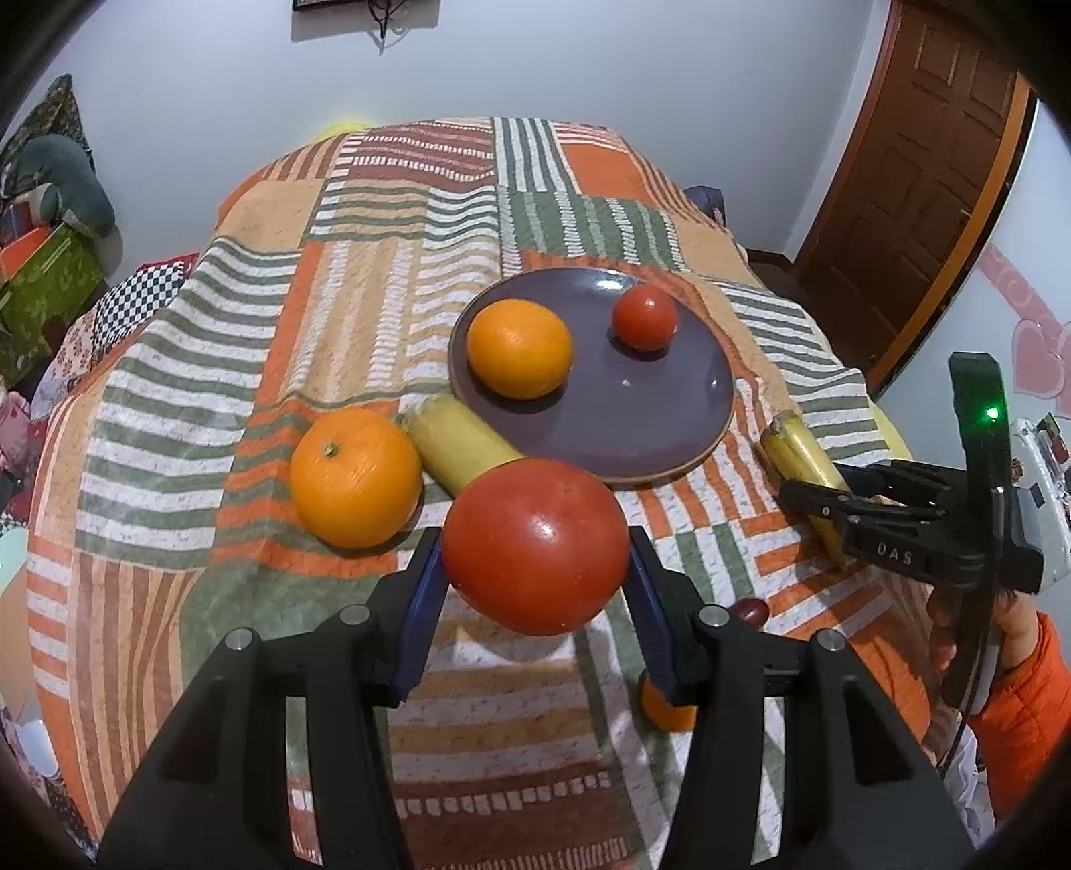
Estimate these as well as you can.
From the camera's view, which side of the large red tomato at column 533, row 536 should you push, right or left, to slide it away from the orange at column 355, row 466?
left

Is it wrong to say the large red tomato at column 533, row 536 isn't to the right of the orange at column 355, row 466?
yes

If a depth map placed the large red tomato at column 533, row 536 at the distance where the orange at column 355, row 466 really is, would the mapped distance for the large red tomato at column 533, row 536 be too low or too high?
too high

